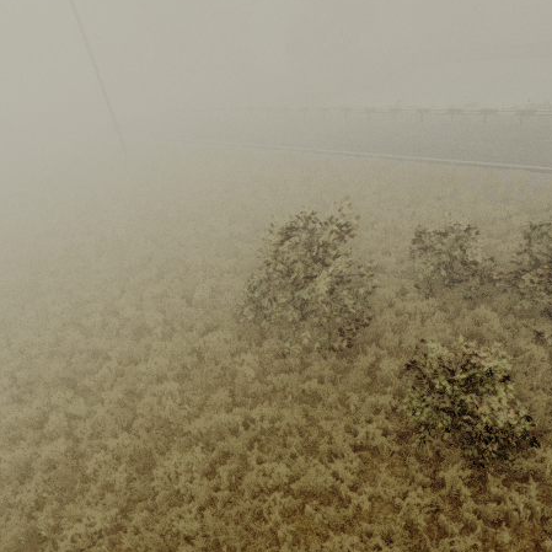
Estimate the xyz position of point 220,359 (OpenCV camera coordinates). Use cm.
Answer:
(-140, 217, 979)

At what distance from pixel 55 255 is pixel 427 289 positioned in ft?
48.8

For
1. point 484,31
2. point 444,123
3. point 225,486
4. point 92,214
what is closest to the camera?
point 225,486

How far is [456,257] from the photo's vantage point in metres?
9.71

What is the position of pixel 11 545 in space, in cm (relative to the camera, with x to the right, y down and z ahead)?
(-457, 467, 630)

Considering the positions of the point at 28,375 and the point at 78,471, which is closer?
the point at 78,471

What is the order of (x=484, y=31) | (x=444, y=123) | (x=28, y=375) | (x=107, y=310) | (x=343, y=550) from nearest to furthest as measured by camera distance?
(x=343, y=550) < (x=28, y=375) < (x=107, y=310) < (x=444, y=123) < (x=484, y=31)

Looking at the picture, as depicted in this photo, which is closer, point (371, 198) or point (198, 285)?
point (198, 285)

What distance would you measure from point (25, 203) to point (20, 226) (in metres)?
3.85

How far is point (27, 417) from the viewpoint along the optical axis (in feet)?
29.5

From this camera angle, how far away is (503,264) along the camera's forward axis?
12.2 meters

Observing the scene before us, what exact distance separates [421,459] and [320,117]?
1204 inches

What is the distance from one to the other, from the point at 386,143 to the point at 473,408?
2052cm

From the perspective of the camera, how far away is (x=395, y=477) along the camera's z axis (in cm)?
689

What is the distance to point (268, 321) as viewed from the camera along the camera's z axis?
11035mm

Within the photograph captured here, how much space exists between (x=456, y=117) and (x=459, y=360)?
82.4 ft

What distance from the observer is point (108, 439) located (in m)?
7.67

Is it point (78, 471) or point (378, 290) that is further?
point (378, 290)

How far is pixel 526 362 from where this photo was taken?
8511mm

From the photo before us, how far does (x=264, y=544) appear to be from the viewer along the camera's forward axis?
6.06 meters

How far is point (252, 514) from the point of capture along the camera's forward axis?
21.4ft
